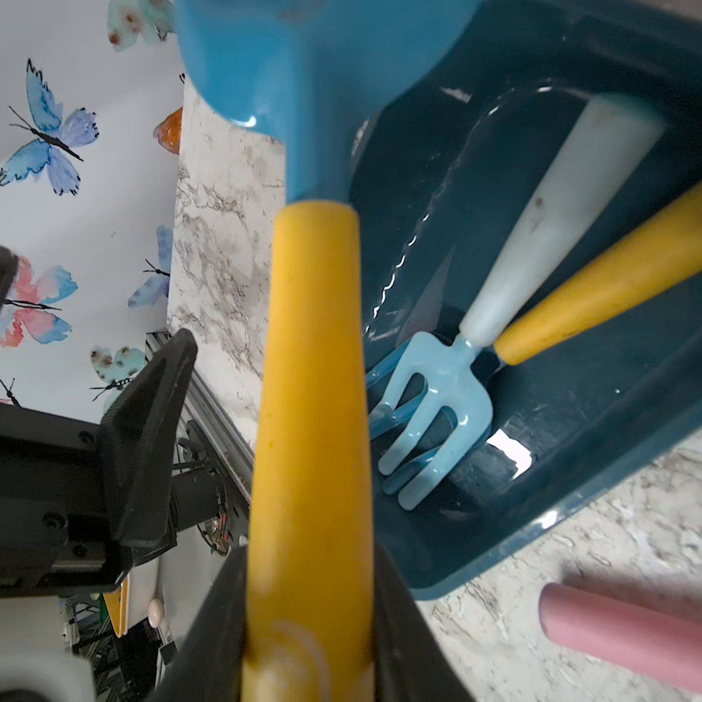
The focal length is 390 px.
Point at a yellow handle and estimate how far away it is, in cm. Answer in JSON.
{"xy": [308, 647], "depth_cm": 6.3}
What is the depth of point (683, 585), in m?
0.167
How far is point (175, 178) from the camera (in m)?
0.607
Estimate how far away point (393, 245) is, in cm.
24.6
